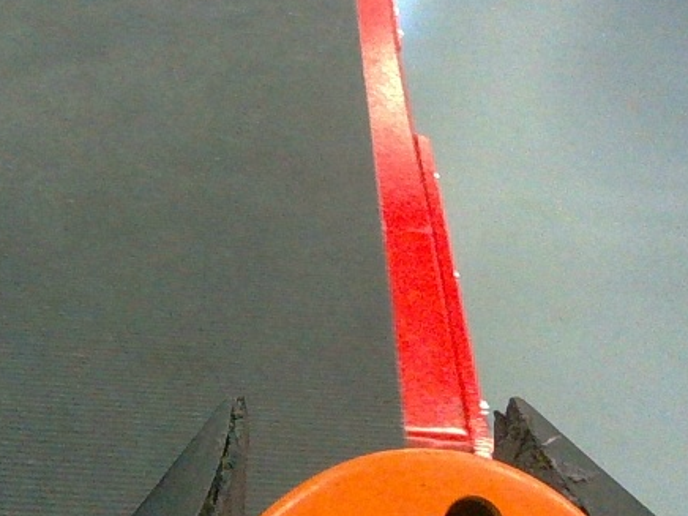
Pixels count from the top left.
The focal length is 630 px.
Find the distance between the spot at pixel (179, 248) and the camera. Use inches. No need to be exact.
I'd estimate 13 in.
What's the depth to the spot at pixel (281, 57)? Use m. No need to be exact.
Roughly 0.48 m.
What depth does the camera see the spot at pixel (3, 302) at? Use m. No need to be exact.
0.28 m, roughly.
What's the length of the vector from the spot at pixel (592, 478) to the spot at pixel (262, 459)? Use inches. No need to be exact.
That's roughly 8 in.
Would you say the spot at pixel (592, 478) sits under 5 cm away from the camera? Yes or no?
No.
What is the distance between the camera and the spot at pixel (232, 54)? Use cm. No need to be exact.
It's roughly 47 cm from the lens.
